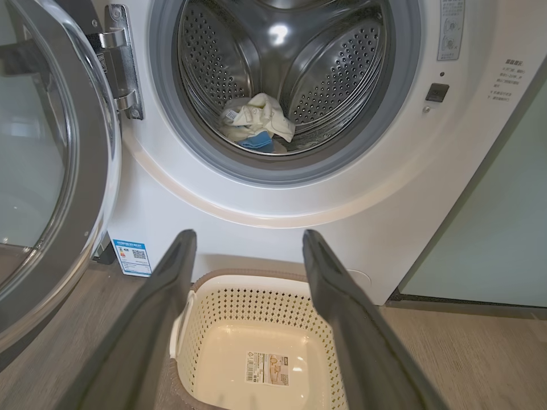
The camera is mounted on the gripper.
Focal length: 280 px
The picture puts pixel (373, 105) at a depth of 15.5 inches.
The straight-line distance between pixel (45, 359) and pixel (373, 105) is 28.4 inches.
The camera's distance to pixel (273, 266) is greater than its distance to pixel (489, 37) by 10.1 inches.
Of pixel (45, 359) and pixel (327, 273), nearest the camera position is pixel (327, 273).
